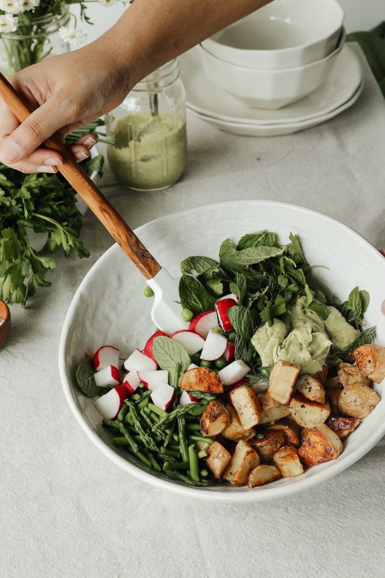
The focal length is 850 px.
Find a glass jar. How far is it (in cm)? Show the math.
Position in the image: (150, 132)
Edges: (137, 189), (172, 60)
Size in pixels = √((172 - 137)² + (189 - 60)²) = 134 px
Real size ≈ 14.3 cm
Distance from the camera = focal length × real size / size in pixels = 850 × 14.3 / 134 = 90.7 cm
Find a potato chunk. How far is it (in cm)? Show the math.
Position in the image: (241, 464)
Edges: (232, 484), (249, 445)
Size in pixels = √((249 - 232)² + (484 - 445)²) = 43 px
Real size ≈ 3.3 cm
Distance from the camera = focal length × real size / size in pixels = 850 × 3.3 / 43 = 65.2 cm
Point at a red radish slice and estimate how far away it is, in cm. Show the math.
Position in the image: (189, 341)
Edges: (173, 333), (202, 347)
Size in pixels = √((202 - 173)² + (347 - 333)²) = 32 px
Real size ≈ 2.9 cm
Distance from the camera = focal length × real size / size in pixels = 850 × 2.9 / 32 = 77.0 cm
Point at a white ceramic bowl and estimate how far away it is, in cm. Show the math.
Position in the image: (268, 80)
Edges: (210, 80), (326, 79)
Size in pixels = √((326 - 210)² + (80 - 79)²) = 116 px
Real size ≈ 13.1 cm
Distance from the camera = focal length × real size / size in pixels = 850 × 13.1 / 116 = 96.0 cm
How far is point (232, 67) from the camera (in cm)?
95.3
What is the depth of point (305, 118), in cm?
100.5
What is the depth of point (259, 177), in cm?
97.8
